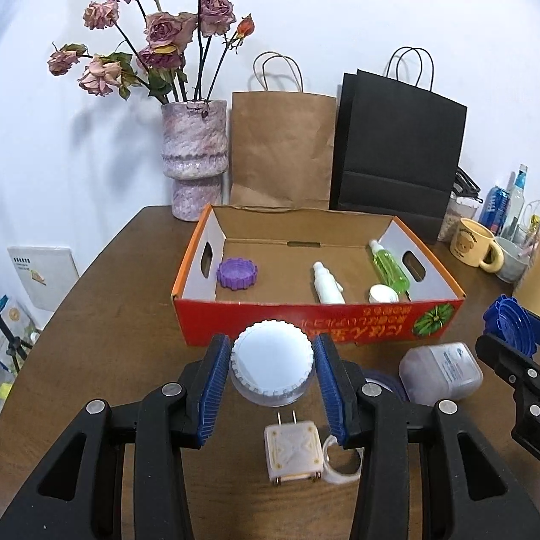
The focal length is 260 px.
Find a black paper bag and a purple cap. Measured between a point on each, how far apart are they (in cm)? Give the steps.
Black paper bag: at (397, 134), depth ≈ 39.8 cm
Purple cap: at (238, 272), depth ≈ 34.5 cm
Offset across the image ≈ 37.6 cm
Depth offset = 39.8 − 34.5 = 5.3 cm
Total distance = √(offset across the image² + depth offset²) = √(37.6² + 5.3²) = 38.0 cm
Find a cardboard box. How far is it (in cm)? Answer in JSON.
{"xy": [283, 240], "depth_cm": 45.2}
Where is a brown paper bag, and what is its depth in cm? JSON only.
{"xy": [283, 134], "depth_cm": 45.3}
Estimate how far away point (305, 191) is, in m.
0.503
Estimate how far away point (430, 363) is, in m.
0.209
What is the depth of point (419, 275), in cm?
34.3
